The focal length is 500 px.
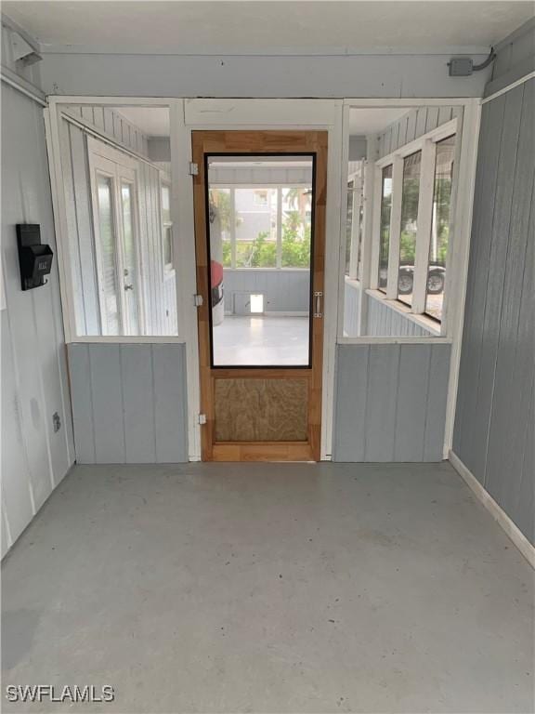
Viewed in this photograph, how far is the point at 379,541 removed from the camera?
8.25 ft

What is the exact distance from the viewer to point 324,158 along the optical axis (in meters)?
2.95

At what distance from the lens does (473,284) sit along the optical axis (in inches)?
118

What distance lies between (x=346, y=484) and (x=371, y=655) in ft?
4.23

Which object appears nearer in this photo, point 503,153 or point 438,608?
point 438,608

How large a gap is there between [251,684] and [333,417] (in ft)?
5.95

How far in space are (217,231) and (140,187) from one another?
2188mm

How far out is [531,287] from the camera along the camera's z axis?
2336mm

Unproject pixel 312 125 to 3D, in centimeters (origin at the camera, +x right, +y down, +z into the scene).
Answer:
(26, -135, 289)

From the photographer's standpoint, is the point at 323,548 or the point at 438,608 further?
the point at 323,548

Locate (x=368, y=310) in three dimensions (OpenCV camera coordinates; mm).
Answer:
(1122, -512, 5543)

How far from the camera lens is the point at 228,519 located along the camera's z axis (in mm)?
2707

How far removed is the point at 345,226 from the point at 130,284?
2.42m

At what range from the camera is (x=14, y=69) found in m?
2.51

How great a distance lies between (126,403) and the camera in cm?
326

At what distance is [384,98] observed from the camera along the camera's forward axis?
9.42 feet

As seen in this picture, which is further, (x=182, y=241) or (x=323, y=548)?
(x=182, y=241)

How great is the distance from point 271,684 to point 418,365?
2074mm

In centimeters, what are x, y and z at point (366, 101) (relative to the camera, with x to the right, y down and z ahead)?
(57, -148, 288)

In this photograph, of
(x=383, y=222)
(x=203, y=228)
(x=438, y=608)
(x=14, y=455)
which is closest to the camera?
(x=438, y=608)

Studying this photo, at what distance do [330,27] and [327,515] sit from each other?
8.34 ft

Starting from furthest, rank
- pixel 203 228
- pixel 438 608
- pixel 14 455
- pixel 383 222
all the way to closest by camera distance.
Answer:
1. pixel 383 222
2. pixel 203 228
3. pixel 14 455
4. pixel 438 608

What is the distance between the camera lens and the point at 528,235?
237cm
